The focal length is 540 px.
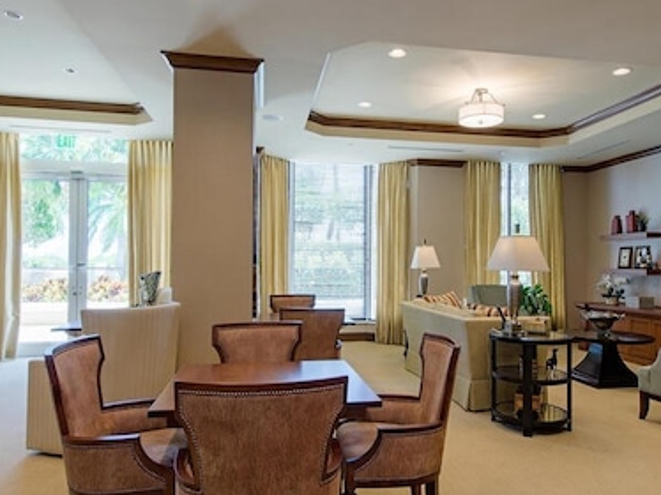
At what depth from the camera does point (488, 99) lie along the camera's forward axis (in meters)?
5.42

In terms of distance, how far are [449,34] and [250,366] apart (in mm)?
2561

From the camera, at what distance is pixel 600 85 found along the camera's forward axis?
5.32 metres

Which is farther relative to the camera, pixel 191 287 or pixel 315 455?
pixel 191 287

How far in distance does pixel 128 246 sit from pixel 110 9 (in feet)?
14.5

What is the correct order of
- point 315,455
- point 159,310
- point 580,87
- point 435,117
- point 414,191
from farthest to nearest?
point 414,191
point 435,117
point 580,87
point 159,310
point 315,455

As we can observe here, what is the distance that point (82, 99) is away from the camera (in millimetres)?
6403

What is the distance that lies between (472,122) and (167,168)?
13.6 feet

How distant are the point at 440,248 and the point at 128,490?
22.4ft

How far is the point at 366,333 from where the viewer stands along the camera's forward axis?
8.71 m

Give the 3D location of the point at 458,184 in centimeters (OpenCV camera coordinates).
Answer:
(206, -100, 849)

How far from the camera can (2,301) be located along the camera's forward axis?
23.1 ft

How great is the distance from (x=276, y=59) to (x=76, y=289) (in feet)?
16.1

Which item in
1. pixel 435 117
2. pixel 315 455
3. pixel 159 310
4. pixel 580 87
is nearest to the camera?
pixel 315 455

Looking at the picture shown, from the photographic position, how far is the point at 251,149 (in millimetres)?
4171

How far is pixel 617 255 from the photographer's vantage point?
789cm

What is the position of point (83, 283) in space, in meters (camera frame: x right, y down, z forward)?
(-3.34, 0.50, 7.54)

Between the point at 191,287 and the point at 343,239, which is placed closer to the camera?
the point at 191,287

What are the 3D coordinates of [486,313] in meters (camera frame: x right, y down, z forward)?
(1.49, 0.63, 4.99)

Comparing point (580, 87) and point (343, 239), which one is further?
point (343, 239)

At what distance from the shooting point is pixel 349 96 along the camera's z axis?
19.6ft

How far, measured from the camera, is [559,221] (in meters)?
8.46

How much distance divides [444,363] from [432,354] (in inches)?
6.2
